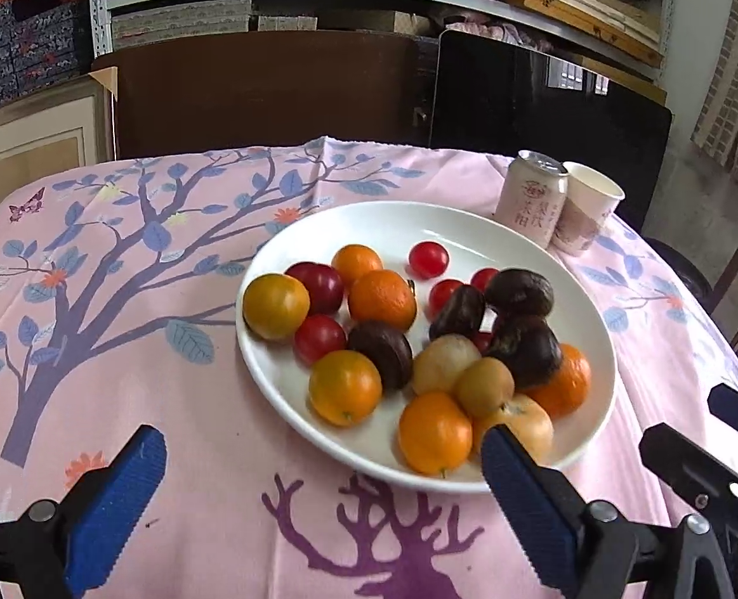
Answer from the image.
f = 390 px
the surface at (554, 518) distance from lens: 2.7in
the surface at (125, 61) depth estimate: 29.4in
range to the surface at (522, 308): 7.8in
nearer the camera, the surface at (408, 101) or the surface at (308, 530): The surface at (308, 530)
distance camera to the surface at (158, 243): 12.2in
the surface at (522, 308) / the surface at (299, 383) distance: 5.1in
